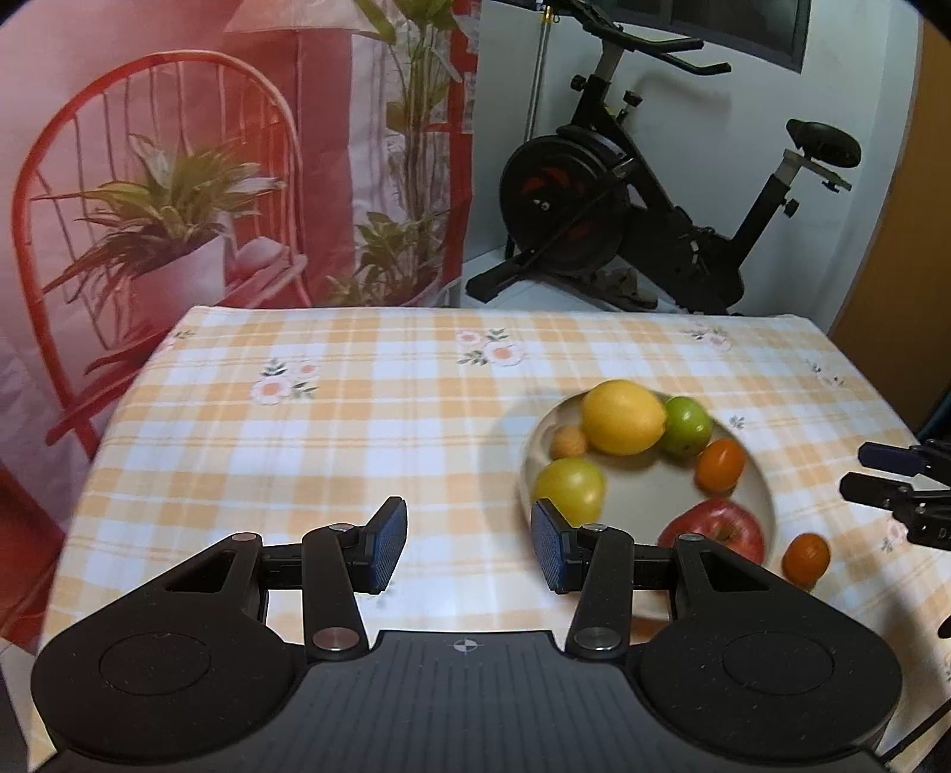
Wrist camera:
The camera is 9.8 inches above the table.
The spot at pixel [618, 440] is 1.2 inches above the table.
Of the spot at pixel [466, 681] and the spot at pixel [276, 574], the spot at pixel [276, 574] is lower.
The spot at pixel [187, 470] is 0.0 inches above the table.
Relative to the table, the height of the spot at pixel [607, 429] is 1.5 inches.
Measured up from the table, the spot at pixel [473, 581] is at 0.0 inches.
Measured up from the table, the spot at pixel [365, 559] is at 6.0 inches.
